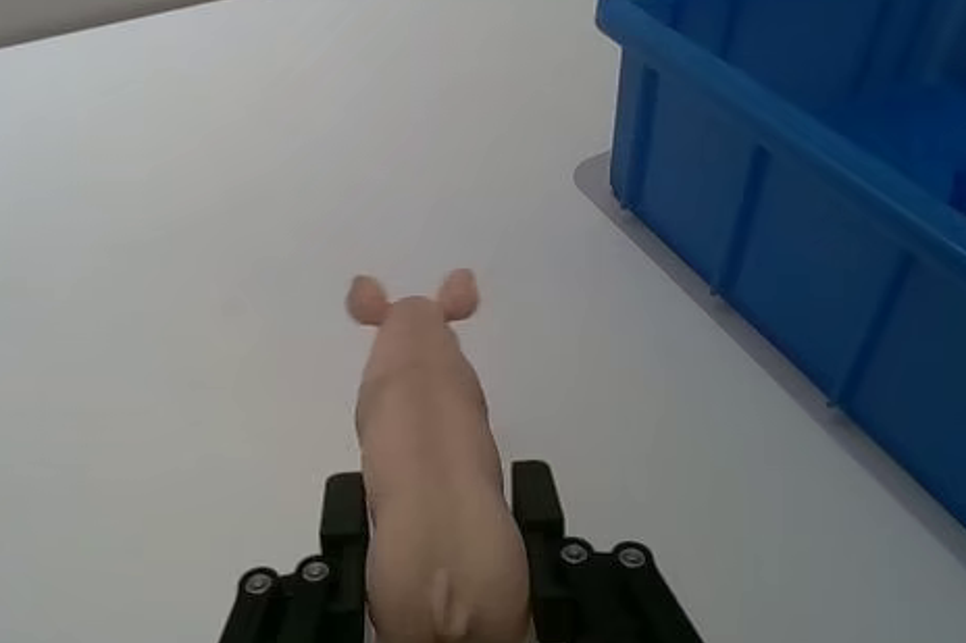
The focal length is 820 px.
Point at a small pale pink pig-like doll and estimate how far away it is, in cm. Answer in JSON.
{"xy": [448, 583], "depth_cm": 14.5}
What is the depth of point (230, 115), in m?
0.325
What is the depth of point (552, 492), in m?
0.163
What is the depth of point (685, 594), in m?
0.176
